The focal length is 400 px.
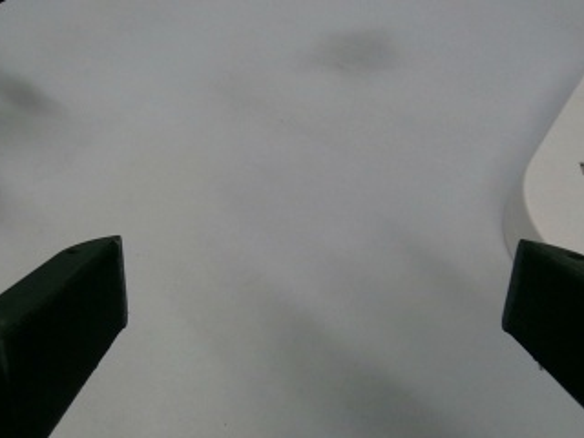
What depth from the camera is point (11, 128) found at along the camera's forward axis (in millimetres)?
311

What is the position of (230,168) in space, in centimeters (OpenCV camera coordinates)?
(-3.9, -3.2, 25.1)

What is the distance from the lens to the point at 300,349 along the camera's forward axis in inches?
7.24

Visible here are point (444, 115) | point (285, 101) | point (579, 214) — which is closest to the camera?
point (579, 214)

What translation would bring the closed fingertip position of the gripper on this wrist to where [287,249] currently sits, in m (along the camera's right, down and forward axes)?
(-0.006, 0.010, 0.101)

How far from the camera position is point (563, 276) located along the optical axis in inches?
3.08

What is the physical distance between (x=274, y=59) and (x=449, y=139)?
0.489 feet

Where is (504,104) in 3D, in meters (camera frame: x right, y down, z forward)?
(0.129, -0.070, 0.247)

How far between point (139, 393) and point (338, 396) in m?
0.093

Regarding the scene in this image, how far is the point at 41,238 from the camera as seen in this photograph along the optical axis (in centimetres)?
24.3

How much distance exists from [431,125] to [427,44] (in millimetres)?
82

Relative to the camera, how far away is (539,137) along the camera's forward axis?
22.9 centimetres

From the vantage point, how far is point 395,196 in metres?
0.222

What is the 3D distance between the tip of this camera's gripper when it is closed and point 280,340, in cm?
9.1

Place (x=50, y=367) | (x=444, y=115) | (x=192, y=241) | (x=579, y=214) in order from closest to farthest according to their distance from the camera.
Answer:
(x=50, y=367) → (x=579, y=214) → (x=192, y=241) → (x=444, y=115)

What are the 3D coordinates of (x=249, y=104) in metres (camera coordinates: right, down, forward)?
(-0.031, -0.082, 0.282)

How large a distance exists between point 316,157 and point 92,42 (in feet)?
0.888

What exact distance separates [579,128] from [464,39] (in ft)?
0.418

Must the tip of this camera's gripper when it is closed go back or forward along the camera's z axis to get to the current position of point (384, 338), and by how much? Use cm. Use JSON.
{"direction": "forward", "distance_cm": 6.9}

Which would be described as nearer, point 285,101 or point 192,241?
point 192,241

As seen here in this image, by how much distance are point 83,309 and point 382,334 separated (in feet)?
0.463

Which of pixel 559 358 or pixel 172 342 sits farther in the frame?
pixel 172 342

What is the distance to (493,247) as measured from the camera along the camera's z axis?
19.7 cm

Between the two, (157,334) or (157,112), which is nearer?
(157,334)

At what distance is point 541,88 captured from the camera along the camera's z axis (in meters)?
0.250

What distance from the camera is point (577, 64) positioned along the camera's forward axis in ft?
0.842

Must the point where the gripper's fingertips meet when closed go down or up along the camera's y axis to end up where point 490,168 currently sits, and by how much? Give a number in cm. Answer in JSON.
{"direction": "up", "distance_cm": 3.4}
